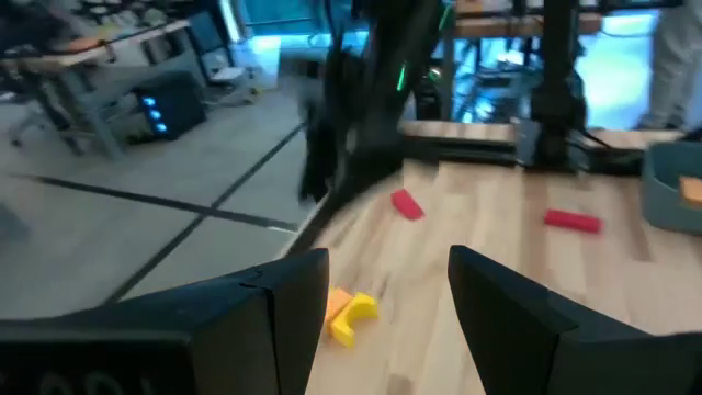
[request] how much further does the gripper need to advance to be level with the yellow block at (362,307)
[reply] 294 mm
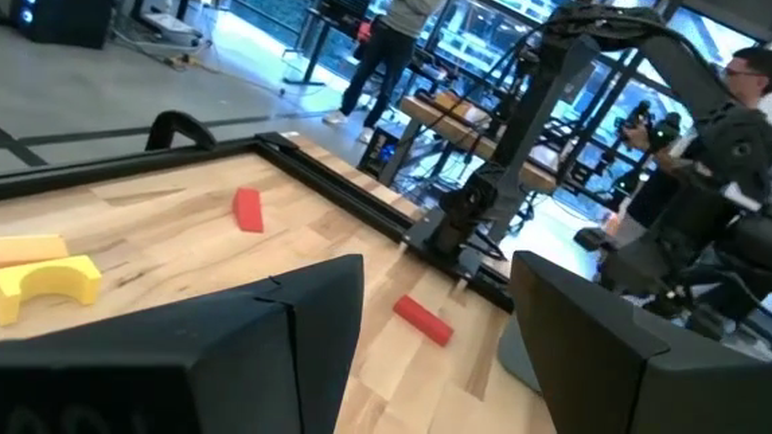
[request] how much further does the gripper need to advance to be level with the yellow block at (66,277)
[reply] 206 mm
